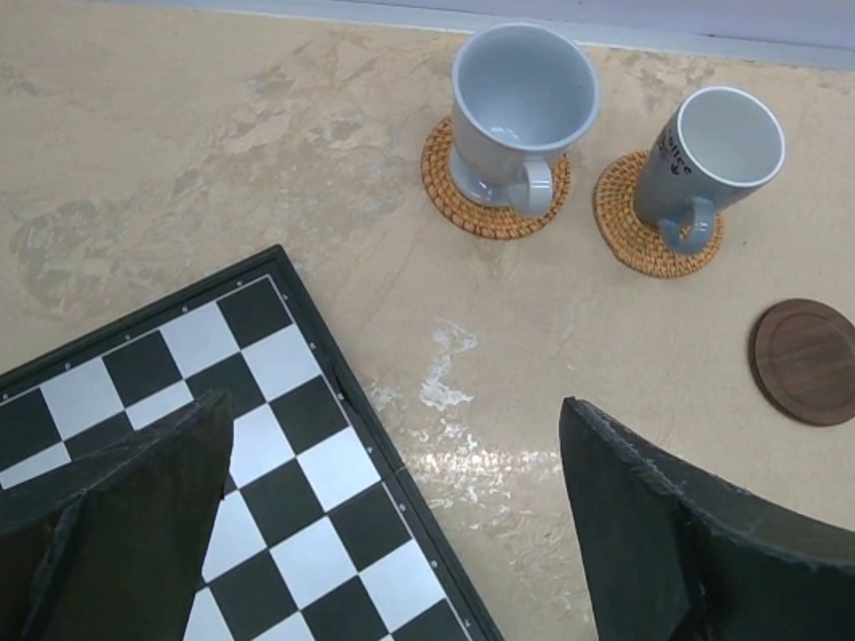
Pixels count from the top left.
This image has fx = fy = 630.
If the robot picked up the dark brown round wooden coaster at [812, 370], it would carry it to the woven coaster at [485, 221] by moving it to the left in the frame.
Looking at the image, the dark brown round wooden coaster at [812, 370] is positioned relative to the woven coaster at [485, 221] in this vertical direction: down.
